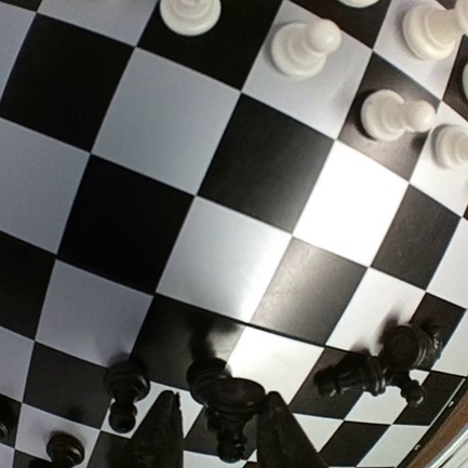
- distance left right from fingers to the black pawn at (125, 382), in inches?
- 1.2 inches to the left
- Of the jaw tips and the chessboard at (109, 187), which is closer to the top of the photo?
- The chessboard at (109, 187)
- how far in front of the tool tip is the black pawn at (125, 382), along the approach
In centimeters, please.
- About 1.2 centimeters
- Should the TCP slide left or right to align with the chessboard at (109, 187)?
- Left
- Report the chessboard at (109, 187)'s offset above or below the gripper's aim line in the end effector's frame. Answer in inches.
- 2.1 inches up
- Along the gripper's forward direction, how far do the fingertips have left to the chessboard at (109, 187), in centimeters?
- About 2.9 centimeters
